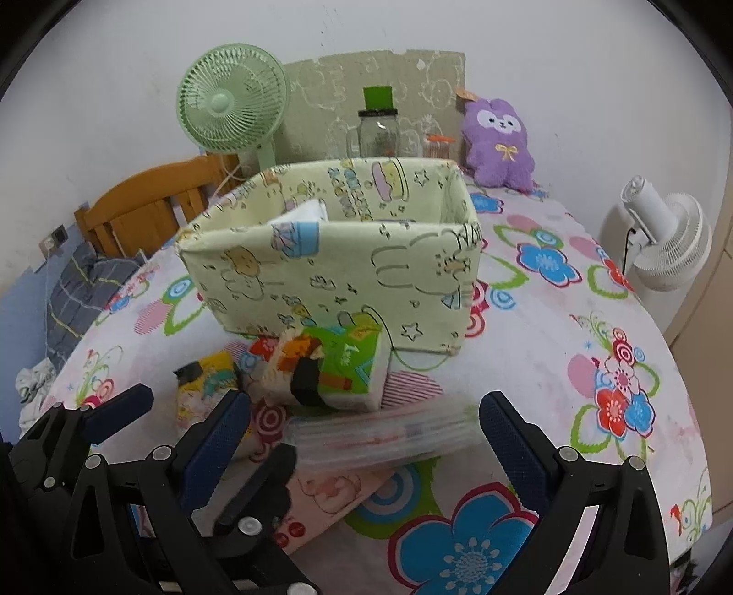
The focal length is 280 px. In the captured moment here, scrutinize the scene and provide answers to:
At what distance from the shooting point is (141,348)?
0.731 ft

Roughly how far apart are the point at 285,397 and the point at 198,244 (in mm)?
110

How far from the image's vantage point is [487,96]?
43.3 cm

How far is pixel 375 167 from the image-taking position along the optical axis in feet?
0.80

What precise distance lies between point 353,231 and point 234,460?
152 mm

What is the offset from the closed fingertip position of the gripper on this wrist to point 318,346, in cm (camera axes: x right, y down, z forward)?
(-3.0, -1.6, 4.2)

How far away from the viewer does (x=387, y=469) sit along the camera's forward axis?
0.441 feet

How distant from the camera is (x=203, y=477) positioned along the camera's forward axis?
6.7 cm

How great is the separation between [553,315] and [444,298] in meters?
0.13

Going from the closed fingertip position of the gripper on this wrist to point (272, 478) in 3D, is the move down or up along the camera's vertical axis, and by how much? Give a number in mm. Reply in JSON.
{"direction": "down", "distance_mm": 24}

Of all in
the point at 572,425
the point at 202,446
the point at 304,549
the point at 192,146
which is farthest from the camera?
the point at 192,146

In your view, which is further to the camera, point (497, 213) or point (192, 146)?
point (192, 146)

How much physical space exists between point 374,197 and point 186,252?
0.597 ft

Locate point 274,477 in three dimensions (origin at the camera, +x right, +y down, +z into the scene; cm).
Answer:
(-3.3, 6.1, 8.8)

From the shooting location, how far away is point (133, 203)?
26.23 inches

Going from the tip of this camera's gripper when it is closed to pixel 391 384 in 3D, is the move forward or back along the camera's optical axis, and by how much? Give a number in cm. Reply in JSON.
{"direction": "forward", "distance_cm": 5.1}

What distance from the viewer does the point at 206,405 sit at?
5.86 inches

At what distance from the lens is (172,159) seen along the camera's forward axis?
58.8 centimetres

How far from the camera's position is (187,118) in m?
0.34

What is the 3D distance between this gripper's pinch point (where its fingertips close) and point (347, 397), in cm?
1.8

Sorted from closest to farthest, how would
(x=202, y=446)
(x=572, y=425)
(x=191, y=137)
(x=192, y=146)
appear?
(x=202, y=446) → (x=572, y=425) → (x=191, y=137) → (x=192, y=146)

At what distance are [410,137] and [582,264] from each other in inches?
18.20

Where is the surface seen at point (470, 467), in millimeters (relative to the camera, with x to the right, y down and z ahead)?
(59, 86, 133)

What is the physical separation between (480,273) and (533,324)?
0.08 metres

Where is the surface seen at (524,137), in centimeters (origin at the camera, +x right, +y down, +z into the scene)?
(31.2, -34.3, 40.5)

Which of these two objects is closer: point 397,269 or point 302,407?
point 397,269
